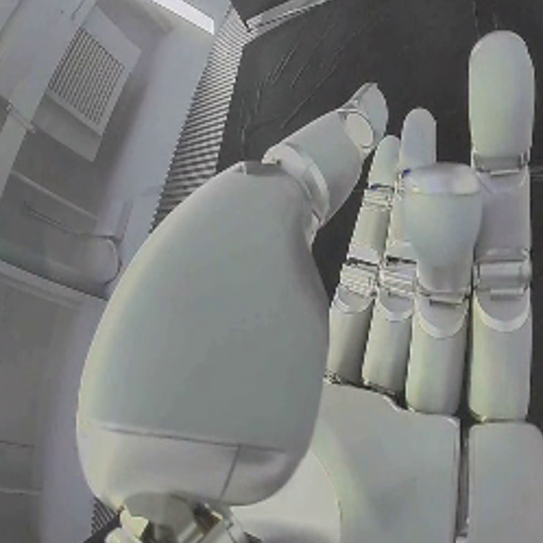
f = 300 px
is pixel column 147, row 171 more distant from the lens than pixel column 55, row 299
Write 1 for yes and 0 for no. 1
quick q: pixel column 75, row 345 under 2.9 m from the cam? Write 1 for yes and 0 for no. 1
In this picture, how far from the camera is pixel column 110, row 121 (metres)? 1.65
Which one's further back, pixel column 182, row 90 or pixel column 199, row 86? pixel column 182, row 90
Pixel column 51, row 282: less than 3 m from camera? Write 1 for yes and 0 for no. 1
